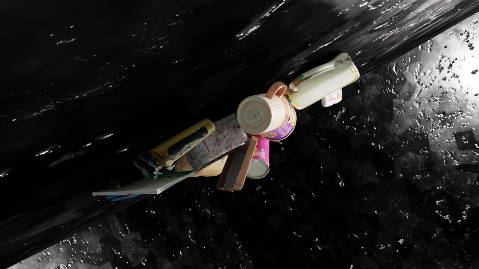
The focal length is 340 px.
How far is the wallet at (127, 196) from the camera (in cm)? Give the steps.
Edge pixels: (106, 198), (163, 173)
True span parallel to the image plane ≈ 17.3 cm
Span in pixels = √((163 - 106)² + (198 - 173)²) = 62 px
Distance = focal length · true span / span in pixels = 340 · 17.3 / 62 = 94.9 cm
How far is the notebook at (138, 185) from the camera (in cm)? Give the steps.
Edge pixels: (92, 194), (195, 172)
True span parallel to the image plane ≈ 25.9 cm
Span in pixels = √((195 - 92)² + (194 - 172)²) = 105 px
Distance = focal length · true span / span in pixels = 340 · 25.9 / 105 = 83.9 cm
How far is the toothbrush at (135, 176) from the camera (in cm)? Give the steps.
Edge pixels: (109, 186), (161, 167)
True span parallel to the image plane ≈ 14.3 cm
Span in pixels = √((161 - 109)² + (186 - 167)²) = 55 px
Distance = focal length · true span / span in pixels = 340 · 14.3 / 55 = 88.4 cm
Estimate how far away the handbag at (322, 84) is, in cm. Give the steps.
Edge pixels: (287, 99), (354, 64)
True span parallel to the image plane ≈ 16.7 cm
Span in pixels = √((354 - 287)² + (99 - 64)²) = 76 px
Distance = focal length · true span / span in pixels = 340 · 16.7 / 76 = 74.7 cm
